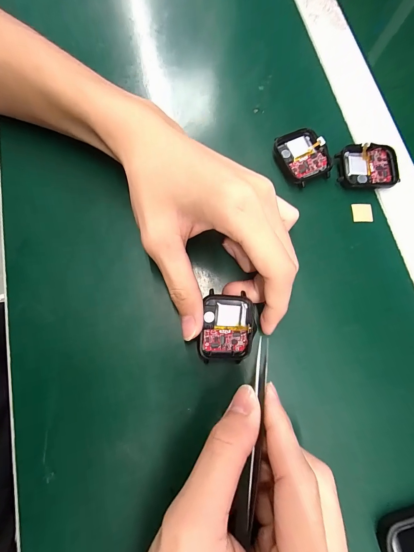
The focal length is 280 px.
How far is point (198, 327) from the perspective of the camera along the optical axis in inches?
6.94

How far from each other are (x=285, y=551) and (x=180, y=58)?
3.112 feet

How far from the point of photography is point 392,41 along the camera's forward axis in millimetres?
703

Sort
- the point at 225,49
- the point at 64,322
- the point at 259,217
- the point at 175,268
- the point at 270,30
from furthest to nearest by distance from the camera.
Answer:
the point at 225,49
the point at 270,30
the point at 64,322
the point at 175,268
the point at 259,217

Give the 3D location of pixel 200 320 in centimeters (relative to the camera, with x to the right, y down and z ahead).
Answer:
(-0.4, 2.8, 17.6)

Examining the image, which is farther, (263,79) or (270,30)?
(263,79)

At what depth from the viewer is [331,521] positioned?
124 millimetres

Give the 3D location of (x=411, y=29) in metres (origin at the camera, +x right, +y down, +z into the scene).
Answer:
(0.506, -0.608, 0.683)

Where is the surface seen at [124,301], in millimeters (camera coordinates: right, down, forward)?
(-62, 19, 209)

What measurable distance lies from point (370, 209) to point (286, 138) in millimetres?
89

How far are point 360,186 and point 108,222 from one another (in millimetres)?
201

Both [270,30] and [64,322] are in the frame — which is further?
[270,30]

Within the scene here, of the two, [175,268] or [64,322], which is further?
[64,322]

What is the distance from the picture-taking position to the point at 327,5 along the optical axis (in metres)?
0.271

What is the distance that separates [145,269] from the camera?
0.204m

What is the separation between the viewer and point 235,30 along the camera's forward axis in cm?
64.9

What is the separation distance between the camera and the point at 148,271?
0.204 meters

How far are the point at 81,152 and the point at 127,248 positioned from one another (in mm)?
92

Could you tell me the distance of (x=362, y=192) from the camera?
0.222m

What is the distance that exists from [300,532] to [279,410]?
0.049m

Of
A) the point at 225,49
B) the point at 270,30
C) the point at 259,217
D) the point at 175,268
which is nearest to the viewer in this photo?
the point at 259,217

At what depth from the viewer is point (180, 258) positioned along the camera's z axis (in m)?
0.172

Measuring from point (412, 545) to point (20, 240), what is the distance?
328 millimetres
